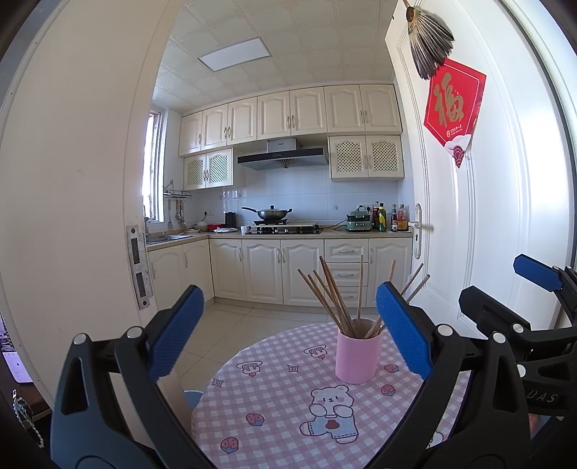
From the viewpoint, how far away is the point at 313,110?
2.043 m

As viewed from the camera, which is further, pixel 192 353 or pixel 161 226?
pixel 161 226

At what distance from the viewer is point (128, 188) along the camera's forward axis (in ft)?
0.931

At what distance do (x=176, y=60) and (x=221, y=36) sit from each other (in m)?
0.484

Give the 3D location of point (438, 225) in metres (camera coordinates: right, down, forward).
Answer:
(0.571, 0.011, 0.724)

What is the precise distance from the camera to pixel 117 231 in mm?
257

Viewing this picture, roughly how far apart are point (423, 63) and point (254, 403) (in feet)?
3.644

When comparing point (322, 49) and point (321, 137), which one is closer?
point (322, 49)

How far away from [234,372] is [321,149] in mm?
1956

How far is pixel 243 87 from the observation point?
202.0cm

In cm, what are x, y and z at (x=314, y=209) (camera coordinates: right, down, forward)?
(26.9, -14.5, 248.6)

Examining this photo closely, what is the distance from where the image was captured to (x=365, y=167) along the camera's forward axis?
2066 millimetres

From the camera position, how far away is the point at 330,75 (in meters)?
1.848

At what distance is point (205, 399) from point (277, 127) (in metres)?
2.264

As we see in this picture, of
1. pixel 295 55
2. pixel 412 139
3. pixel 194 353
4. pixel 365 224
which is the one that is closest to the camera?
pixel 412 139

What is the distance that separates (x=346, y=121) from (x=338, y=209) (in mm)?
958

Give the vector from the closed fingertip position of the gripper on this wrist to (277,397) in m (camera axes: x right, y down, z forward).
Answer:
(-0.022, 0.267, 0.165)

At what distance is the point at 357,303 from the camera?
1.920m

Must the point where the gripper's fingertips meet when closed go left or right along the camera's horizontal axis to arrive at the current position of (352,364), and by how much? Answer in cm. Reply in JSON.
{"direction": "right", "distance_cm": 10.6}

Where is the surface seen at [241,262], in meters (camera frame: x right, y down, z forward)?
(-0.496, 0.405, 2.177)

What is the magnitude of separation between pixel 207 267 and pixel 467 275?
2.213 m

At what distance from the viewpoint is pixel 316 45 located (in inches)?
53.91

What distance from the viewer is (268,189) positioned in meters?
2.611

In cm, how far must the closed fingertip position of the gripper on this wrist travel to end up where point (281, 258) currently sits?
196.4

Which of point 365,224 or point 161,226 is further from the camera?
point 161,226

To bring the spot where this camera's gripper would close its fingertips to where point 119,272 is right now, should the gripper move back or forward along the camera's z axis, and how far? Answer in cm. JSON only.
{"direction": "forward", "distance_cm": 12.4}

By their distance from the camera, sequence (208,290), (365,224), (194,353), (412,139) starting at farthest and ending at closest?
1. (208,290)
2. (365,224)
3. (194,353)
4. (412,139)
